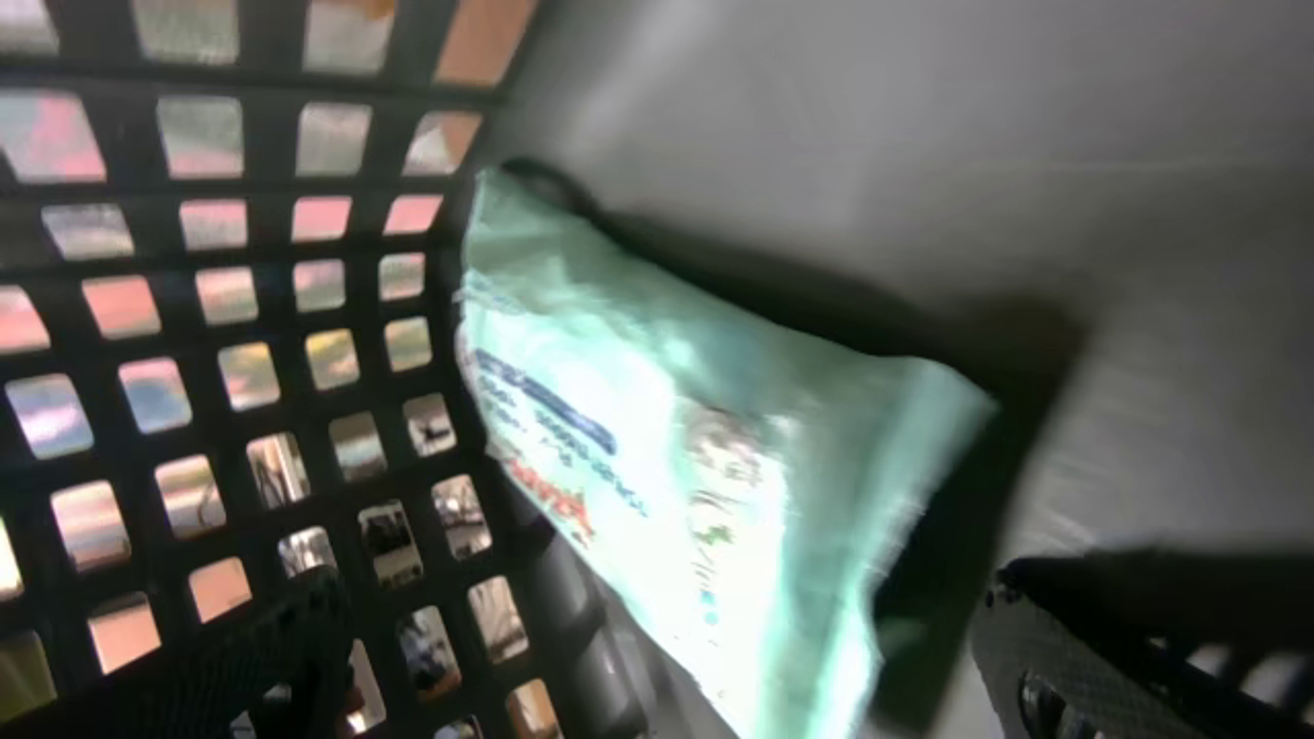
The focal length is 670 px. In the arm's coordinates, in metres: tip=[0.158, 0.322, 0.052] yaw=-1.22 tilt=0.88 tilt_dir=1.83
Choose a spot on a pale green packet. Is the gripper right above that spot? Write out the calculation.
Pale green packet: pixel (731, 450)
Going straight down, the gripper lands at: (708, 576)
Offset right in the picture ≈ 0.002 m
Offset up in the picture ≈ 0.023 m
Picture right, in the arm's axes = (cos(yaw), sin(yaw)) = (cos(-1.22), sin(-1.22)) = (0.344, -0.939)
Picture up, in the arm's axes = (-sin(yaw), cos(yaw)) = (0.939, 0.344)
Move = offset right × picture right + offset up × picture up = 0.002 × (0.344, -0.939) + 0.023 × (0.939, 0.344) = (0.022, 0.006) m
Target = tip + move = (0.158, 0.322) + (0.022, 0.006) = (0.180, 0.328) m
Distance to move = √(0.022² + 0.006²) = 0.023 m
Lined up (within 0.02 m)? 0.023 ≥ 0.02, so no
